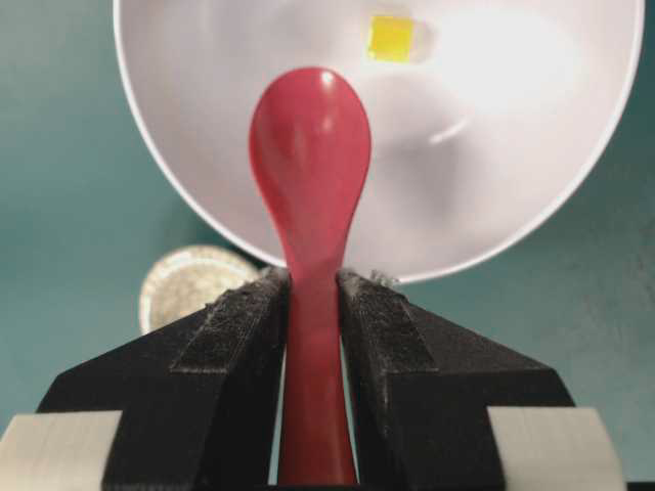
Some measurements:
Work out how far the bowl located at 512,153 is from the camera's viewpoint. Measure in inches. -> 8.3 in
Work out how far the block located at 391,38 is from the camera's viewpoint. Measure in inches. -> 8.7 in
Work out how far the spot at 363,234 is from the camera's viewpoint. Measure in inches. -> 8.6 in
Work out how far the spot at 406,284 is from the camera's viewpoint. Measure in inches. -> 11.2 in
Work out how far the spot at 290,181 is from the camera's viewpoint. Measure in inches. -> 6.9 in
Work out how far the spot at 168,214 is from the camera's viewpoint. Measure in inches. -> 11.5 in
